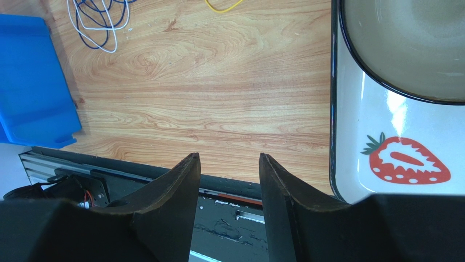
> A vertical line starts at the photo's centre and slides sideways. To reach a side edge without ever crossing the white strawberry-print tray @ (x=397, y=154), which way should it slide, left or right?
Left.
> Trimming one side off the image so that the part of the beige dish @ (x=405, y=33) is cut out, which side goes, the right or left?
Right.
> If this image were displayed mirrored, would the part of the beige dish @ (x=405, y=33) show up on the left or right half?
Left.
